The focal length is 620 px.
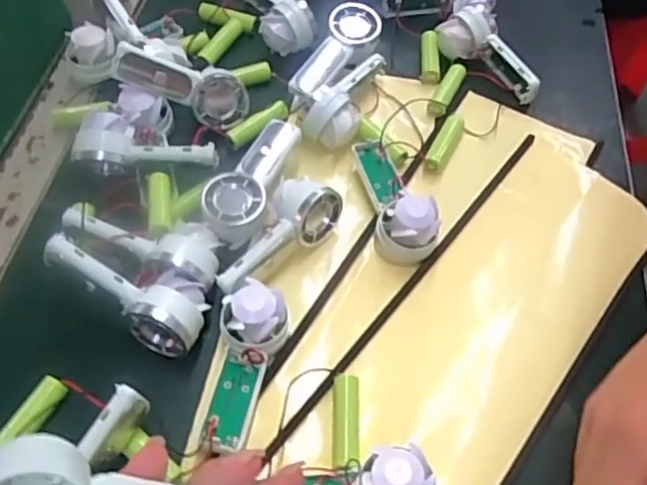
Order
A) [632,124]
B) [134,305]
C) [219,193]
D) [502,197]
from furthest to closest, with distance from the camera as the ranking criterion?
[632,124], [502,197], [219,193], [134,305]

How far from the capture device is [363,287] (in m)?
0.39

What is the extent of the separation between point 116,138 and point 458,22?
0.899 ft

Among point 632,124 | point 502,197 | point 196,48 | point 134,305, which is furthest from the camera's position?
point 632,124

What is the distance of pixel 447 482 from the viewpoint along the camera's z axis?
321mm

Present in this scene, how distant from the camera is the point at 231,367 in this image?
13.60 inches

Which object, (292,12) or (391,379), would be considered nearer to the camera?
(391,379)

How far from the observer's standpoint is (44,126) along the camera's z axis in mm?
454

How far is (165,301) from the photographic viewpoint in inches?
13.22

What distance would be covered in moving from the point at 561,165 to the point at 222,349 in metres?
0.27

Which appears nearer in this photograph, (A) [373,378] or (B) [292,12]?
(A) [373,378]

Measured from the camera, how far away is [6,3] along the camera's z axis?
0.57 m

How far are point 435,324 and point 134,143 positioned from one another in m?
0.23

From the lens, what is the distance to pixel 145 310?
332mm

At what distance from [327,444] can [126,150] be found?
0.22 metres

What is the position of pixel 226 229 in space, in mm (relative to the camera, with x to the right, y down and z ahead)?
(-59, -8, 374)

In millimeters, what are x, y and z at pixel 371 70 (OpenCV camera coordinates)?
(36, -129, 465)

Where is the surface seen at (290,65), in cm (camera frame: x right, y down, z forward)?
(-2.7, -14.2, 49.7)

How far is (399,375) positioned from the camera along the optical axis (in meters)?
0.36

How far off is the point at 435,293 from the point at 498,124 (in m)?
0.16

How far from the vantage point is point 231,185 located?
386mm

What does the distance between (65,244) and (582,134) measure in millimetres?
371

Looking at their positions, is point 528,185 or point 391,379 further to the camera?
point 528,185
